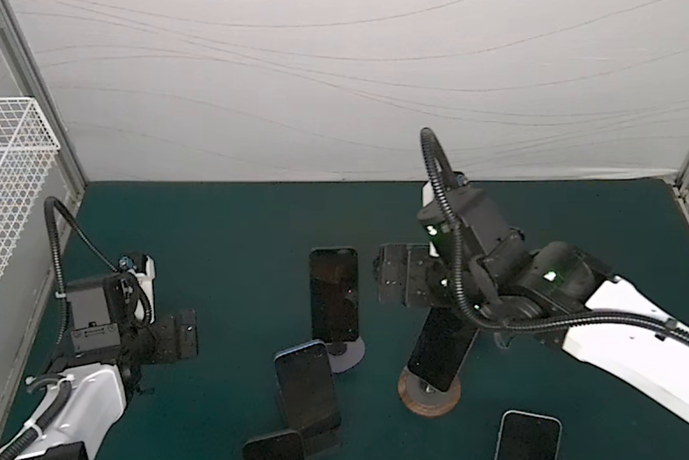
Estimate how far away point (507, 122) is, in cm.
118.0
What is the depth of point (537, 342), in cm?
54.2
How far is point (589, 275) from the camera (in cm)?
54.0
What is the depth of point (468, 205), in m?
0.560
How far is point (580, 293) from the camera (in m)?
0.528
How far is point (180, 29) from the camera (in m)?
1.028
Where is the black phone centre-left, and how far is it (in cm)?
(305, 381), 82.2 cm
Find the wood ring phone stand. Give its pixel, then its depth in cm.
(422, 399), 95.0 cm
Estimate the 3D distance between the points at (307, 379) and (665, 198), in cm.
83.5
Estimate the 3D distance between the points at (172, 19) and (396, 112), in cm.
41.3
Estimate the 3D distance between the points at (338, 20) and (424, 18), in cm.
13.6
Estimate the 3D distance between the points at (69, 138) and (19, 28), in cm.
22.8
